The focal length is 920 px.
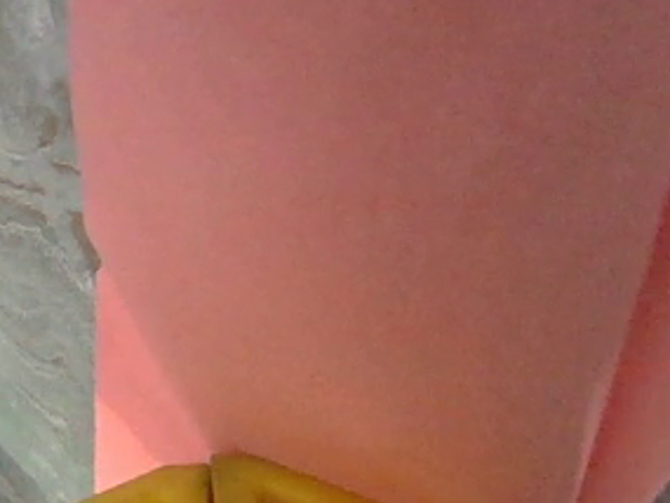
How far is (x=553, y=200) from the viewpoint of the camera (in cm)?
6.5

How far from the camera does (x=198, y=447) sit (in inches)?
3.84

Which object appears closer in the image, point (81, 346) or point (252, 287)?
point (252, 287)

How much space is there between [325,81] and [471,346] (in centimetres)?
2.3

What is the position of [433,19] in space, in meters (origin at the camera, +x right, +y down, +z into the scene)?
(0.007, -0.017, 0.066)

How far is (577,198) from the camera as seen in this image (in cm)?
6.4

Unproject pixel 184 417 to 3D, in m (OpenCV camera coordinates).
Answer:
(-0.016, 0.017, 0.098)

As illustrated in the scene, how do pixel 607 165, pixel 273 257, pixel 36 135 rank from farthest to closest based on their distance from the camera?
pixel 36 135, pixel 273 257, pixel 607 165

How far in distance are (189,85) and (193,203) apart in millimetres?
12

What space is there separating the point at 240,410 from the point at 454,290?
2.9 centimetres

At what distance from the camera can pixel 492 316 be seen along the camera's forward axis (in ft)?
0.23

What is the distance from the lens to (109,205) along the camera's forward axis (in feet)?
0.32

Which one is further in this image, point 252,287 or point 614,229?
point 252,287

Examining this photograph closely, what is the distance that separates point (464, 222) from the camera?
69 millimetres

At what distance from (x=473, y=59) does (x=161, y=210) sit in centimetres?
3.9

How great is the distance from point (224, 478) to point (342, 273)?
23mm

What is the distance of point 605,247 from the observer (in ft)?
0.21

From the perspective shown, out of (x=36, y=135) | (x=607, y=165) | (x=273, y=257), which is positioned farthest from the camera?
(x=36, y=135)

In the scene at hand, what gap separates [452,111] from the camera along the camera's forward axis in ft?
0.22

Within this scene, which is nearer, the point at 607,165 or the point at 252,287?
the point at 607,165

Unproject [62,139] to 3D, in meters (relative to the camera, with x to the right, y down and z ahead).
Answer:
(-0.032, -0.013, 0.104)

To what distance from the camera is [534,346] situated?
6.9 cm
